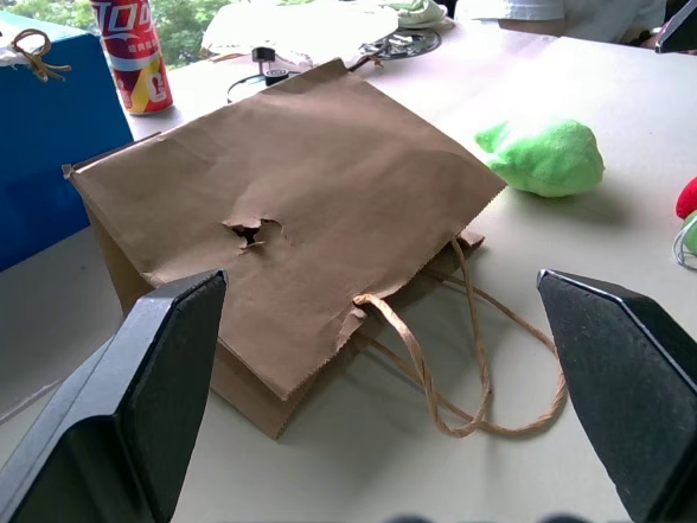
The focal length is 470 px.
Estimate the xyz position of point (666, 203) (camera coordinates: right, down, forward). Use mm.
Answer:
(237, -43, 343)

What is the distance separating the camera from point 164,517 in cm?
7.0

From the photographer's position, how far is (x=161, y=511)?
69 mm

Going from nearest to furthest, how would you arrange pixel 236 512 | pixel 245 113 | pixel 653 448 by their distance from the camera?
pixel 653 448 → pixel 236 512 → pixel 245 113

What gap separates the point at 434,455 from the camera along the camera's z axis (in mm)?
199

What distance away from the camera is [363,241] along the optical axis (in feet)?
0.746

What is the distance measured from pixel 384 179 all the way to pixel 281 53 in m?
0.368

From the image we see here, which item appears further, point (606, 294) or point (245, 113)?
point (245, 113)

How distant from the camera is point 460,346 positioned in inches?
9.60

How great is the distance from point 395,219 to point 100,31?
374 mm

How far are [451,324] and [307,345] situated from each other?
3.85 inches

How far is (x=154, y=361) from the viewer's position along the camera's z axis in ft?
0.216

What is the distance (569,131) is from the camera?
1.061ft

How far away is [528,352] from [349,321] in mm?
102

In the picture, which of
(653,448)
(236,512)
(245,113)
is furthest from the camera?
(245,113)

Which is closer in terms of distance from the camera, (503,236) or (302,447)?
(302,447)

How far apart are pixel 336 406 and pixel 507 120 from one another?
254mm

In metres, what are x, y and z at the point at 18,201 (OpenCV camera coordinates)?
(-0.203, -0.037, 0.283)

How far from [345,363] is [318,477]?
0.192ft

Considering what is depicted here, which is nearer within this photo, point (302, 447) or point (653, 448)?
point (653, 448)

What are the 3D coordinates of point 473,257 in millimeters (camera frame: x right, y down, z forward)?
(80, -2, 299)

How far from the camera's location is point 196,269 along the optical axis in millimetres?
198

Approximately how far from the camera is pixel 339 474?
0.193 meters
